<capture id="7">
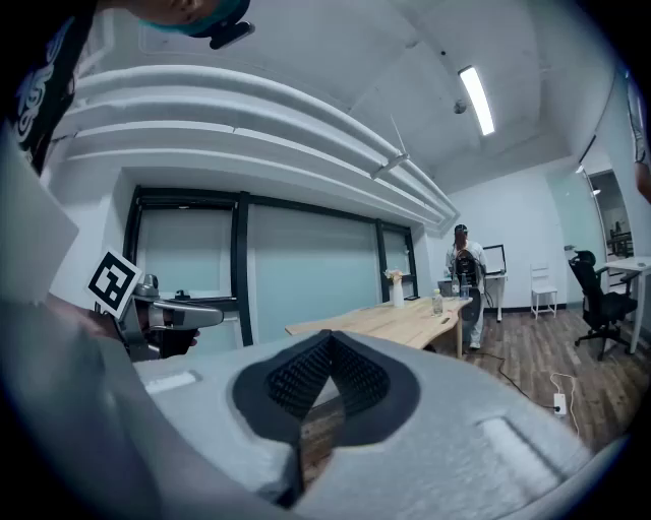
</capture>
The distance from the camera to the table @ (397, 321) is 879 millimetres.
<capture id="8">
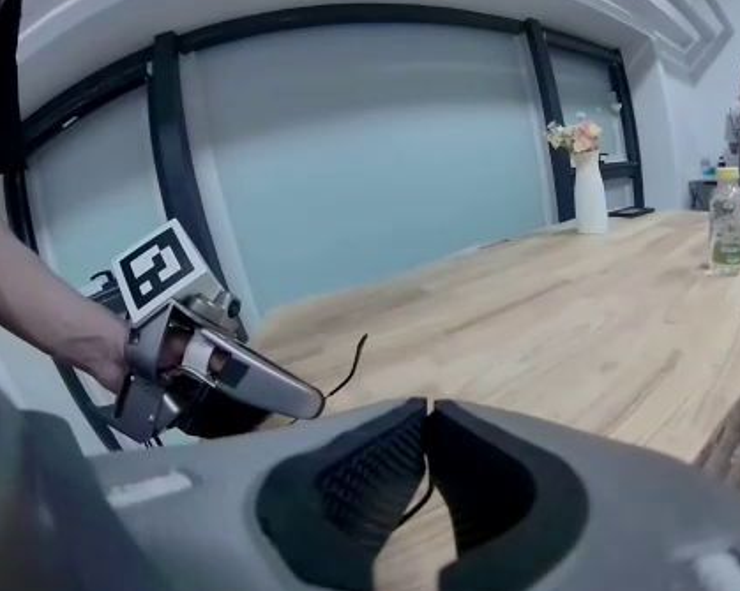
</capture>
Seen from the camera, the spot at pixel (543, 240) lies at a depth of 656 millimetres.
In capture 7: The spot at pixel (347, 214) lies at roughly 1823 millimetres from the camera.
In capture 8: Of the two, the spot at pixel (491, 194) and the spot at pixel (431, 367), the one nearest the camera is the spot at pixel (431, 367).
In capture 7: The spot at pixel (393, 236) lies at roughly 2411 millimetres from the camera.
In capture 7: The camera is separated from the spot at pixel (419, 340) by 575 millimetres.
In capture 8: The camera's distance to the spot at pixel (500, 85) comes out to 975 millimetres.
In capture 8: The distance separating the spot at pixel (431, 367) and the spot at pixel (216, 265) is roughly 928 millimetres.
